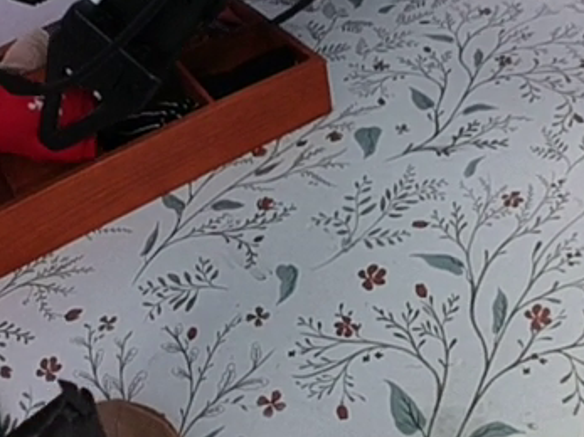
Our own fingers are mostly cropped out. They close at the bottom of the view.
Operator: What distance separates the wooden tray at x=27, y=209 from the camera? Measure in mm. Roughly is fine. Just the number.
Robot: 332
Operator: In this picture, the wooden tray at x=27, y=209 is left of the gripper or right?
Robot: left
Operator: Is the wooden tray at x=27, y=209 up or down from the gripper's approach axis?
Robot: down
